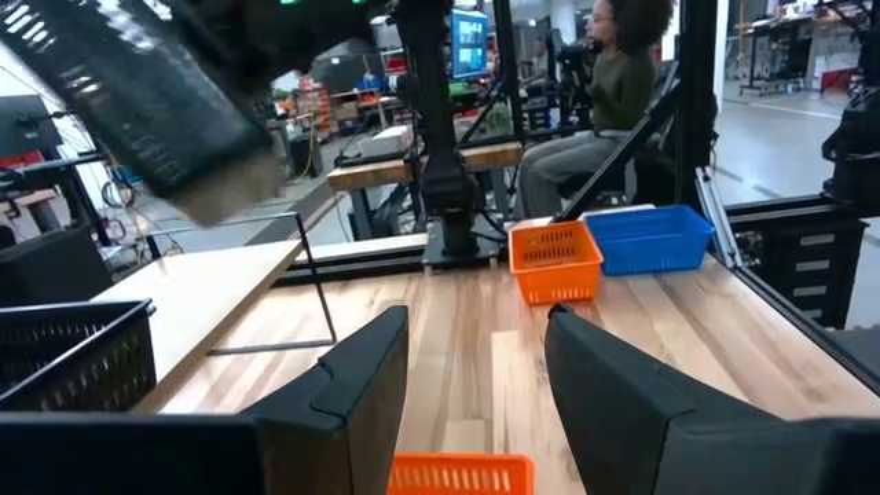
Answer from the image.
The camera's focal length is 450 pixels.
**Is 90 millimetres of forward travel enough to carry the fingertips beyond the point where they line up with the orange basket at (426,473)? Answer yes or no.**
No

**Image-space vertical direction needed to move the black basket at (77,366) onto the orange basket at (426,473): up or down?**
Down

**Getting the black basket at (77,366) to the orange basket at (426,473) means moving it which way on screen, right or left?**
Right

